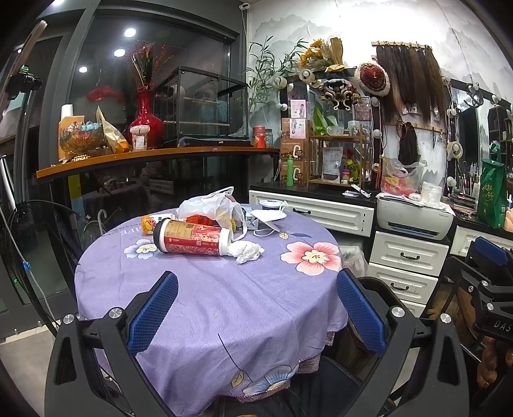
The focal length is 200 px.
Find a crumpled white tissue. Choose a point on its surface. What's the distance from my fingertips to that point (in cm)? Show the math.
Where the fingertips would meet: pixel (256, 266), depth ≈ 13.1 cm
Crumpled white tissue: pixel (247, 252), depth ≈ 42.4 cm
Forward = object depth − fingertip depth = 42.4 − 13.1 = 29.3 cm
Right of the fingertips ≈ -2.1 cm
Down from the fingertips ≈ 4.6 cm
Distance = √(forward² + right² + down²) = √(29.3² + (-2.1)² + 4.6²) = 29.7 cm
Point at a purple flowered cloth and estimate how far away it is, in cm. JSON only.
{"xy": [224, 305], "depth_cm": 29.2}
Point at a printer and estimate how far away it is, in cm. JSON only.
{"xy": [414, 218], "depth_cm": 67.6}
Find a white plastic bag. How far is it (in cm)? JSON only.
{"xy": [212, 207], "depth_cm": 50.2}
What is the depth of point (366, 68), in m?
0.764
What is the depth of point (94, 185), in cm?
130.3
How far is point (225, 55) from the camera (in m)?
1.509
